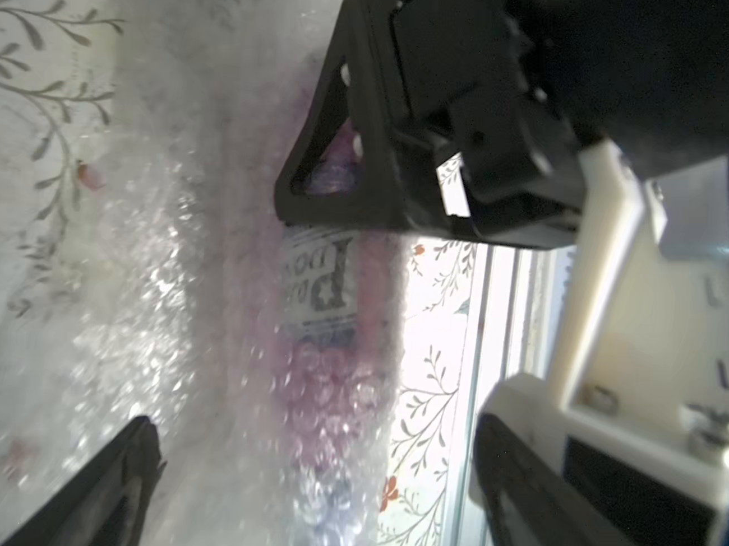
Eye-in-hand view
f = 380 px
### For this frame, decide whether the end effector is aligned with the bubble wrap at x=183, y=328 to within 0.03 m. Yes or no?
no

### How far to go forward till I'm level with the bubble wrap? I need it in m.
0.07 m

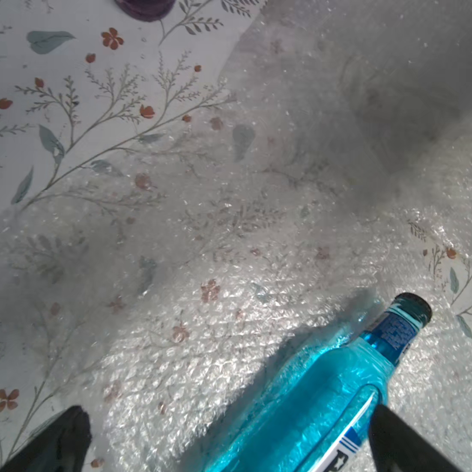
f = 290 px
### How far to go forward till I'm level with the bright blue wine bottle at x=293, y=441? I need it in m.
0.04 m

